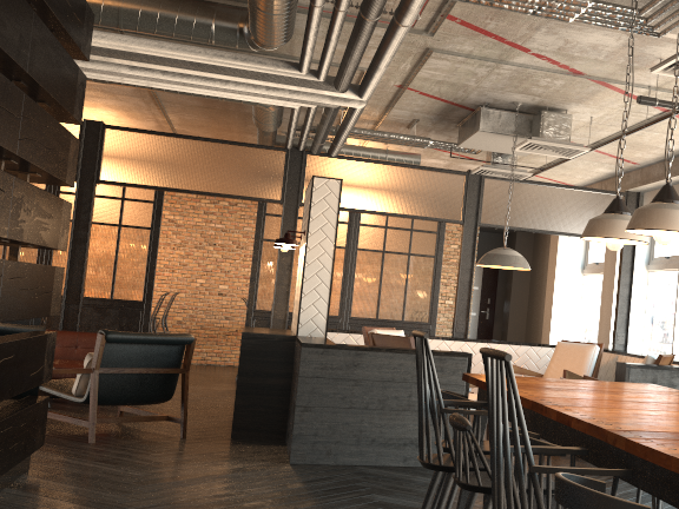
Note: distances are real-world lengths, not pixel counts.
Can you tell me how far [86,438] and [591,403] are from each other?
4.76 m

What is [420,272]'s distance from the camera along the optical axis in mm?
12435

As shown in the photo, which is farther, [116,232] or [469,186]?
[116,232]

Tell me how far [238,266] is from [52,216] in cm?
992

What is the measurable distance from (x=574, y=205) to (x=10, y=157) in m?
7.55

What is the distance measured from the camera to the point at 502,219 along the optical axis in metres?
11.5

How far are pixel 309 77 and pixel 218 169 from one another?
3.90m

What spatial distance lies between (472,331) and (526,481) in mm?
14894

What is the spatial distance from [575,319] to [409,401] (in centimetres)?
865

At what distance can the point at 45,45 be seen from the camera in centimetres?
547

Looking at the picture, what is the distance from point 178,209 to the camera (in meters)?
16.0

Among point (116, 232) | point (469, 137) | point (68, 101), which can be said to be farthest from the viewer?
point (116, 232)

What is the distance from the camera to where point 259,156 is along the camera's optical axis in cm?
1131

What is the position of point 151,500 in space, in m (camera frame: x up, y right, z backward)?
(-1.31, -0.94, -5.72)

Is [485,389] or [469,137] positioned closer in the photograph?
[485,389]

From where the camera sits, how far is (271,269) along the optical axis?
12.3 meters

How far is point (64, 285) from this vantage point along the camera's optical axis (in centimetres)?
1216

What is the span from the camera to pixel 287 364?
8.23 metres

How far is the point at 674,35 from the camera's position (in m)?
6.29

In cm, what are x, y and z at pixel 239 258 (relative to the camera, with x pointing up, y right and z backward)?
(-7, -141, -1602)

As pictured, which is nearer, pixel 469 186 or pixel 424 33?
pixel 424 33

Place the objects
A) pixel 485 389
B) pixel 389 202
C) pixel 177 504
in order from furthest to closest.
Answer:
1. pixel 389 202
2. pixel 177 504
3. pixel 485 389

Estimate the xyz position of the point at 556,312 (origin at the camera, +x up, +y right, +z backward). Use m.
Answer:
(-0.91, 3.32, -15.11)
